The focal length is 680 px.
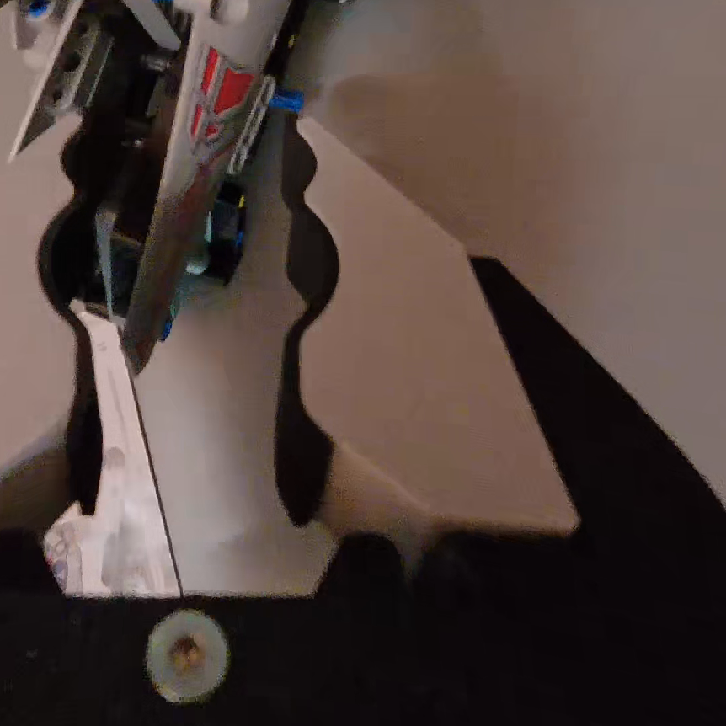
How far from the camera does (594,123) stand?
0.669ft

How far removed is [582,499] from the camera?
0.254ft

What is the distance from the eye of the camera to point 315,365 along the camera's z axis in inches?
3.23

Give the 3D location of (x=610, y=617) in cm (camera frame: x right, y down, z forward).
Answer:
(1.8, 1.9, 7.0)

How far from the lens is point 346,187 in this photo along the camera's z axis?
4.29 inches

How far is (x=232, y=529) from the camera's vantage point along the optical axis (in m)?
0.214

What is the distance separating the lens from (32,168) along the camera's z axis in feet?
0.325

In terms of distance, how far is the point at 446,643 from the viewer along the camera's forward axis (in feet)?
0.199

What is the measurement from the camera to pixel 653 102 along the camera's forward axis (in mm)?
204

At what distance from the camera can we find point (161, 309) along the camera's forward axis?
135 millimetres
